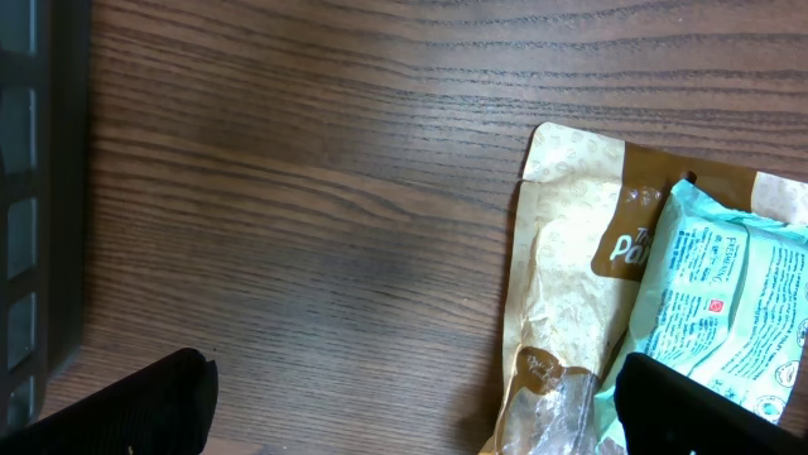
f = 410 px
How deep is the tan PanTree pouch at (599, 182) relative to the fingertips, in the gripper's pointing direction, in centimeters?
Approximately 10.7 cm.
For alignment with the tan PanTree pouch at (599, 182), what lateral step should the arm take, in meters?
Looks like 0.090 m to the right.
